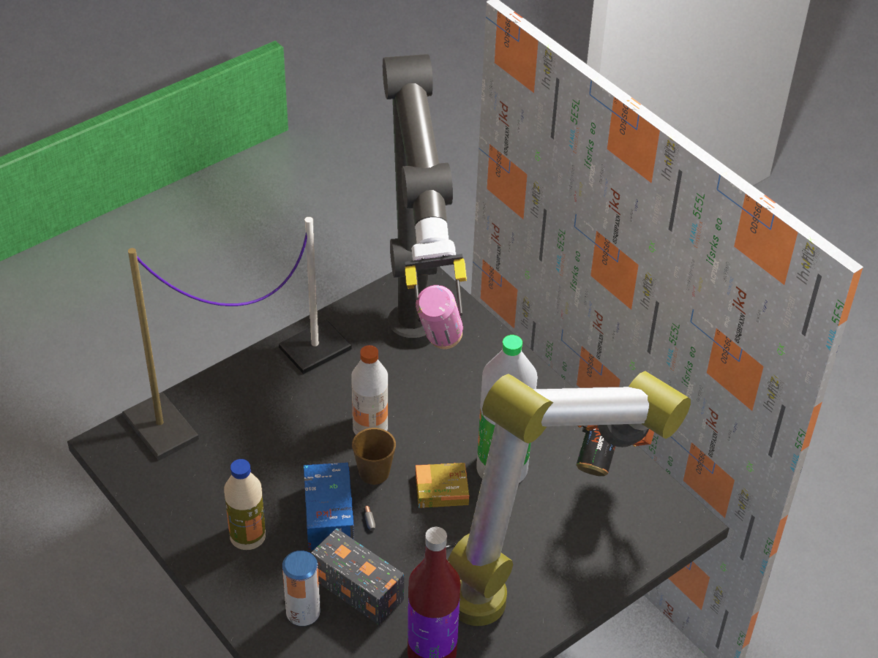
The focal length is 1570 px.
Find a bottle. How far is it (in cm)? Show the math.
Location: (244, 507)
Edges: (226, 506), (262, 502)
Span in pixels = sqrt((262 - 226)^2 + (506 - 502)^2) = 36 px
Physical span: about 5.6 cm
Distance from the camera = focal length * physical span / span in pixels = 1570 * 5.6 / 36 = 244.2 cm
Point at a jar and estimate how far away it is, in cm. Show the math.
Location: (440, 316)
Edges: (422, 323), (457, 311)
Span in pixels = sqrt((457 - 422)^2 + (323 - 311)^2) = 37 px
Physical span: about 5.7 cm
Distance from the camera = focal length * physical span / span in pixels = 1570 * 5.7 / 37 = 241.9 cm
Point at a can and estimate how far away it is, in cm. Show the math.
Location: (301, 588)
Edges: (284, 589), (318, 587)
Span in pixels = sqrt((318 - 284)^2 + (589 - 587)^2) = 34 px
Physical span: about 5.2 cm
Distance from the camera = focal length * physical span / span in pixels = 1570 * 5.2 / 34 = 240.1 cm
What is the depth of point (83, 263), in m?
3.867
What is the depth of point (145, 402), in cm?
274.9
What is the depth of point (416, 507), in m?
2.624
